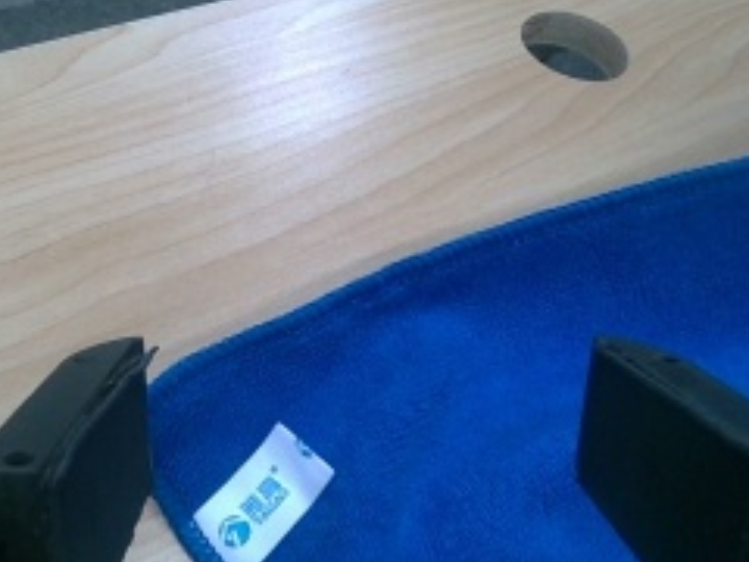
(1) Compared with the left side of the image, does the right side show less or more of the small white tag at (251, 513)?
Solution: Less.
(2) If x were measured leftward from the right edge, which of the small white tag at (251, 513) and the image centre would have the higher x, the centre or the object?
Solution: The object.
